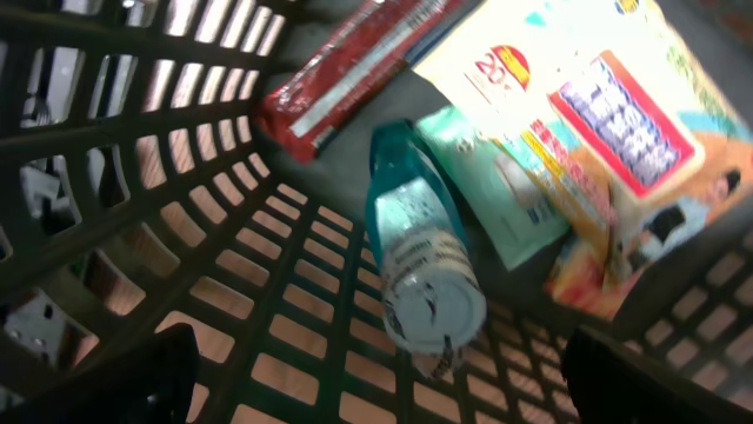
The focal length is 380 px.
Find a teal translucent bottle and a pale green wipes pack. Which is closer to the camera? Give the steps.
Teal translucent bottle: pixel (435, 302), depth ≈ 11.5 cm
Pale green wipes pack: pixel (524, 224), depth ≈ 26.5 cm
Compare the depths: 11.5 < 26.5
Closer: teal translucent bottle
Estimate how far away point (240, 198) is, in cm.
21.4
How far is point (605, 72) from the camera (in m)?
0.22
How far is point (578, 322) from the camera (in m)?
0.31
